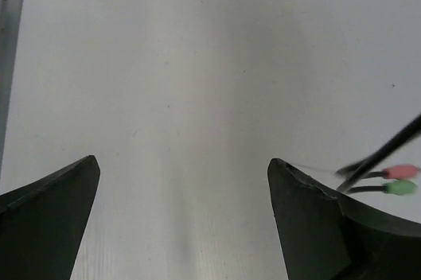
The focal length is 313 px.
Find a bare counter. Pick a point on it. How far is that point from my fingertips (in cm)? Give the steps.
Where the fingertips would meet: at (182, 165), depth: about 14.9 cm
Bare counter: at (180, 56), depth: about 44.4 cm
Forward = object depth - fingertip depth = 44.4 - 14.9 = 29.5 cm
Right of the fingertips: about -1.5 cm
Down from the fingertips: about -12.4 cm
Distance = sqrt(forward^2 + right^2 + down^2) = sqrt(29.5^2 + (-1.5)^2 + (-12.4)^2) = 32.0 cm
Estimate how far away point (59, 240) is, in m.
0.108
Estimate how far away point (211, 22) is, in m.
0.473
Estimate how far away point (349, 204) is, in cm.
9.2
